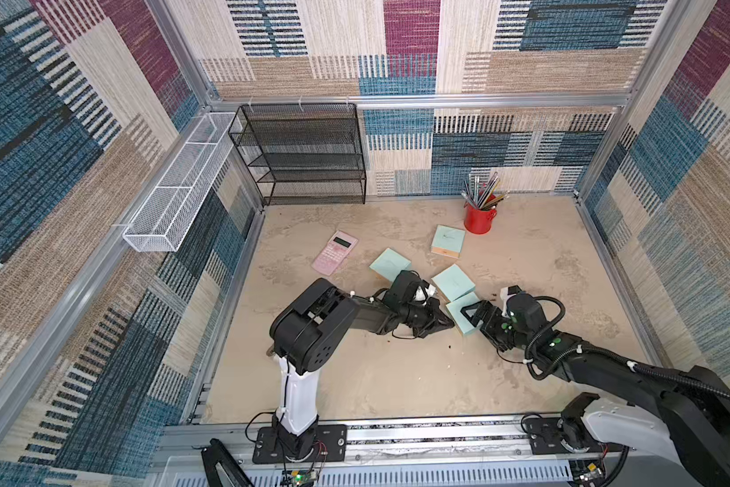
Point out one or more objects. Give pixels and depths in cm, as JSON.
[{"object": "black wire shelf rack", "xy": [301, 142], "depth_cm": 108.5}, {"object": "pencils bundle in cup", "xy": [480, 195], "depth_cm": 108.5}, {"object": "red pencil cup", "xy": [476, 221], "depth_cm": 110.9}, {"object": "back mint jewelry box", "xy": [446, 241], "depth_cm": 106.4}, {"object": "pink calculator", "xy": [329, 258], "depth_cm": 104.9}]
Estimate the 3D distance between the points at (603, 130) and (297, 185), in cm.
104.3
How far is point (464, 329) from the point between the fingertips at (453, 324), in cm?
4.1
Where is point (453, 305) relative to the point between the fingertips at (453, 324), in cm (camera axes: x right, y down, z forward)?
0.2, -4.9, 1.4
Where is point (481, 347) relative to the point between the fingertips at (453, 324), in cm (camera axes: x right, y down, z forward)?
6.2, 4.1, -6.3
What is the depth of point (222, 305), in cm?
102.4
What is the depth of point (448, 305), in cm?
92.3
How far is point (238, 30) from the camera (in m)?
0.817
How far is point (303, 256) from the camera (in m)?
1.077
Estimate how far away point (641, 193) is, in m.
0.956
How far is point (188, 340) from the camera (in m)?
0.863
